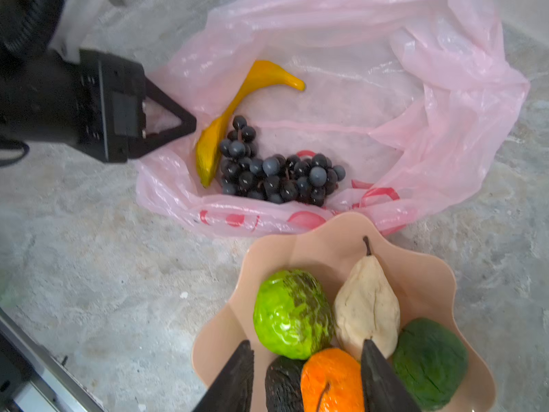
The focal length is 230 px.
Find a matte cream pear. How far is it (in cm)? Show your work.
Pixel: (365, 307)
Opposite edges: (334, 299), (396, 296)
Size in pixels = √((396 - 334)² + (299 - 296)²) = 62 px
True size ≈ 5.8 cm
Depth = focal length · true size / size in pixels = 230 · 5.8 / 62 = 21.5 cm
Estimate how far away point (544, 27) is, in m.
0.356
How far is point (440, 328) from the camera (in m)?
0.198
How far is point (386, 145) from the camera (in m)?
0.320
